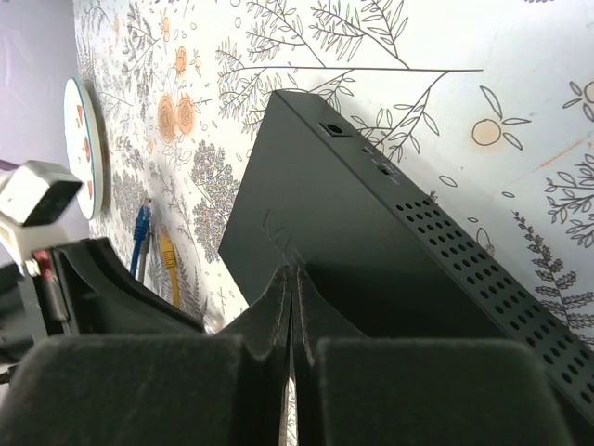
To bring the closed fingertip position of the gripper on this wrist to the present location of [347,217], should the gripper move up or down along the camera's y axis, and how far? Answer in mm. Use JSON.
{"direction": "up", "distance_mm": 22}

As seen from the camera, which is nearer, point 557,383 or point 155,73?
point 557,383

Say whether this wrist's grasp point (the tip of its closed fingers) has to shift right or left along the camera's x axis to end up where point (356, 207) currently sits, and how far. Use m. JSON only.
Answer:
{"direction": "right", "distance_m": 0.021}

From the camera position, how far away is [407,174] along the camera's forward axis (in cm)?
13.3

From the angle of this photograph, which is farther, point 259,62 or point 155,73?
point 155,73

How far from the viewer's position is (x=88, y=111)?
47.4cm

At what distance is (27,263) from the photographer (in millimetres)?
243

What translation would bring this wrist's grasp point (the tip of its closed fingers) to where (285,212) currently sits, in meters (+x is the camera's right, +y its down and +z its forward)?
(-0.004, -0.025, 0.002)

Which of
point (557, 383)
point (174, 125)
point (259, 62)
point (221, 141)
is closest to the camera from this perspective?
point (557, 383)

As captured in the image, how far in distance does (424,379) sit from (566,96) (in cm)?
9.7

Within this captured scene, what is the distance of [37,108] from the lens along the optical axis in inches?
23.02

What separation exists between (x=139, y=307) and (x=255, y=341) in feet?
0.741

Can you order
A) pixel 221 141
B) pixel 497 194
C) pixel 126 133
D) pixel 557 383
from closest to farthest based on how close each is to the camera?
1. pixel 557 383
2. pixel 497 194
3. pixel 221 141
4. pixel 126 133

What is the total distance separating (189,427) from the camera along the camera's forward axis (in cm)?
2.9

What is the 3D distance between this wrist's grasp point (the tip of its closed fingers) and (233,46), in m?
0.143

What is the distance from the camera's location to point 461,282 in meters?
0.096

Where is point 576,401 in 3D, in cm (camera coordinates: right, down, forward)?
(6.2, 3.9, 8.1)

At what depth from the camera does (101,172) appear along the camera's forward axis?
1.610 ft

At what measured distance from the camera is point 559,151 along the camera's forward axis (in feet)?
0.316

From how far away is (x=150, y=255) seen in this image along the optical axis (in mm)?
396

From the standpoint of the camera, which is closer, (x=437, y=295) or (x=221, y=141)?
(x=437, y=295)

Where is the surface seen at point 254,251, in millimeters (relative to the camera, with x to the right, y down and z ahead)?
(-20, 11, 175)

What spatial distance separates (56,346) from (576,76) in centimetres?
12.0

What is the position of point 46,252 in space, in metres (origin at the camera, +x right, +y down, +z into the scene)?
(-0.174, 0.017, 0.251)

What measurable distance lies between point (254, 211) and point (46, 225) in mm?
207

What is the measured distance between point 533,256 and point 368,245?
48 millimetres
